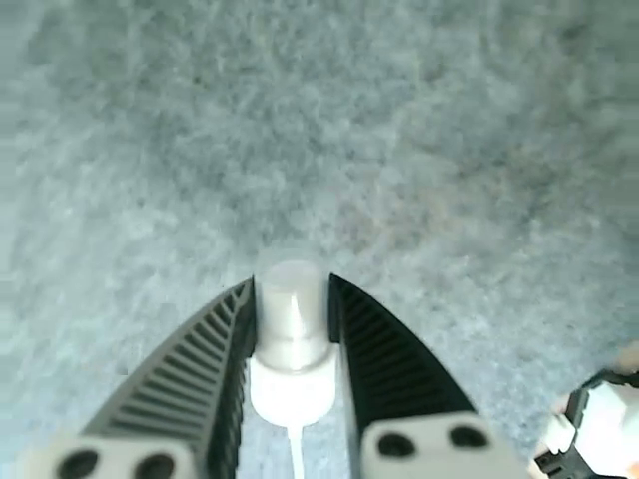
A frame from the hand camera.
Q1. Of the two, the surface at (208,447) and the surface at (461,300), which one is farther back?
A1. surface at (461,300)

Q2. Of the two, the surface at (484,274) and the surface at (109,218), which one is farther back?
A2. surface at (484,274)

Q3. From this vantage point, how far off is the surface at (305,221)? Give it in inches. Roughly is fine.
A3. 6

Q4. What depth does the camera see the surface at (397,186) at? Give it in inches. Roughly is fine.
A4. 6

